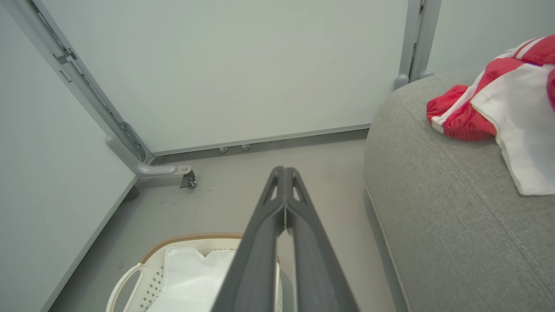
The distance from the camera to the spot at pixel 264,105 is 715 millimeters.
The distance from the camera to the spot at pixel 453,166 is 241 millimeters.
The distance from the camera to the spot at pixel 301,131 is 776 millimeters.
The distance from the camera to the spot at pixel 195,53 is 618 millimeters.
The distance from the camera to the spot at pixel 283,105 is 714 millimeters.
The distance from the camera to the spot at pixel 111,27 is 576 millimeters.
